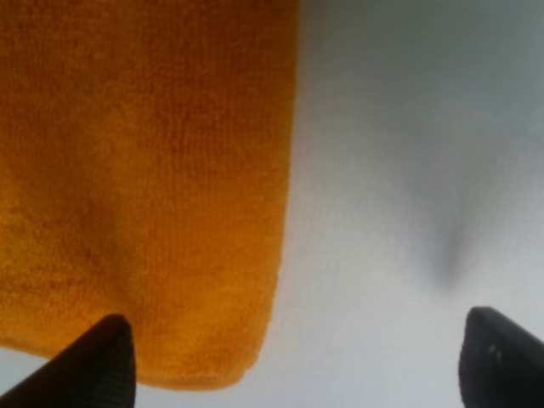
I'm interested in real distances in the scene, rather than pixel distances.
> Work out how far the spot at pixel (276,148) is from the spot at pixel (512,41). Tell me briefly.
Around 58 mm.
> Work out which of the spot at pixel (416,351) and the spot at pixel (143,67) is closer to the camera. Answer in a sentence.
I'd say the spot at pixel (143,67).
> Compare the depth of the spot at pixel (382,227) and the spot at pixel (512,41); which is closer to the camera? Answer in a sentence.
The spot at pixel (512,41) is closer to the camera.
